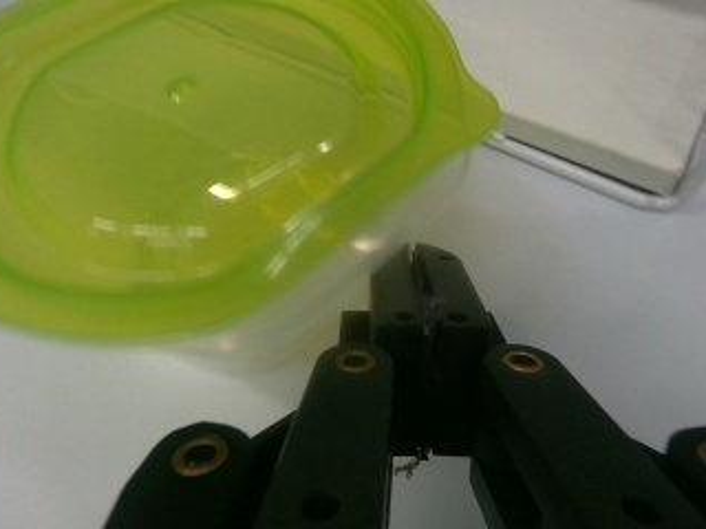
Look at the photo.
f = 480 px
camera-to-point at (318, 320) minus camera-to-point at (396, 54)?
-2.2 inches
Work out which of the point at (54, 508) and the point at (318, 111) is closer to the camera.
the point at (54, 508)
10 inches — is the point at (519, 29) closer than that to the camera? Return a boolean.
true
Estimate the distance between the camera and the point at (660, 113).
5.6 inches
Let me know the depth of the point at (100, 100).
6.7 inches
